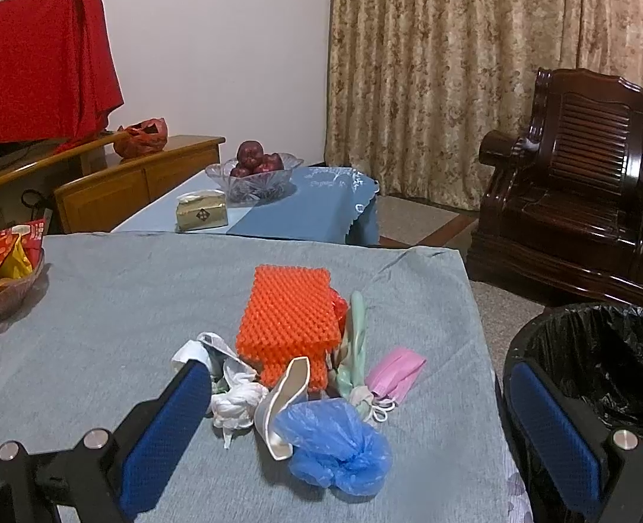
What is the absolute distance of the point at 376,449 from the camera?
26.6 cm

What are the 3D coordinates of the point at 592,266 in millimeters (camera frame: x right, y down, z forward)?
(1003, 17, 1090)

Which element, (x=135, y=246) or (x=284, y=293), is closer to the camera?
(x=284, y=293)

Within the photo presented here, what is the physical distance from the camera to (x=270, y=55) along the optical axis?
2119 millimetres

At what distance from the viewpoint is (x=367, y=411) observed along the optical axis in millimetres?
318

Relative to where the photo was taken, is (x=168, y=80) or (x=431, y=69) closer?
(x=168, y=80)

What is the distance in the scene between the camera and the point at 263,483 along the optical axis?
0.28m

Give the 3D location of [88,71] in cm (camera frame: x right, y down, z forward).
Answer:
(-92.0, -72.0, 105.6)

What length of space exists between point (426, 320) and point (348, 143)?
2.40m

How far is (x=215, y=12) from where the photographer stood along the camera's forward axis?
5.581 ft

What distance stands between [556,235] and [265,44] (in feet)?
6.61

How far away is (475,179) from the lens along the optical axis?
7.060ft

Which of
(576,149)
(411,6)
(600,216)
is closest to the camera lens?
(600,216)

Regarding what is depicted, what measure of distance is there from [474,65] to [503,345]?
1.70 meters

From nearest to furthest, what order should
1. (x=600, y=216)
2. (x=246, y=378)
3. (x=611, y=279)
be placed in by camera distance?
(x=246, y=378) → (x=611, y=279) → (x=600, y=216)

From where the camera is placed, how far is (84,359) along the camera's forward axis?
423mm

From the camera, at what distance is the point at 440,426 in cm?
31.3

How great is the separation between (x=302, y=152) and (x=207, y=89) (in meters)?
0.94

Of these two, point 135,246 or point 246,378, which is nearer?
point 246,378

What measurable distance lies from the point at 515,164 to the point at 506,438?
1.29 m

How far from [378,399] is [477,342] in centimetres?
14.2

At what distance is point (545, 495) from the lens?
23.5cm

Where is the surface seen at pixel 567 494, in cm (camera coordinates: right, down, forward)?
(5.7, 5.6, 5.9)
